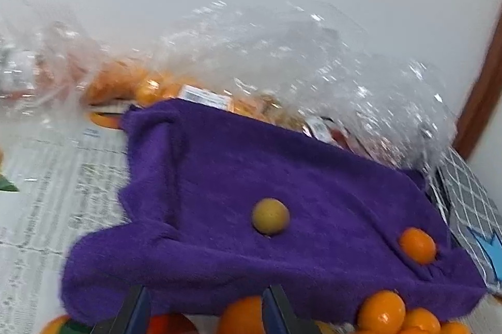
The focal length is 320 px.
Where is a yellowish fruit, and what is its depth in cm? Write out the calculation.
Position in the image: (270, 216)
Endpoints: (256, 203), (283, 230)
Span in pixels = √((283 - 256)² + (230 - 203)²) = 38 px
Actual span ≈ 2.8 cm
Depth = focal length × actual span / span in pixels = 320 × 2.8 / 38 = 23.6 cm
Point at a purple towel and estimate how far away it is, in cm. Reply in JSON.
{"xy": [201, 164], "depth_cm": 28.8}
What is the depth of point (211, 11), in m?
0.351
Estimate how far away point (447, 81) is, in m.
0.509
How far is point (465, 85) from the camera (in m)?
0.520
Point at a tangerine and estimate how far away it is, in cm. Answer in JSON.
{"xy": [382, 314], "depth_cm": 16.8}
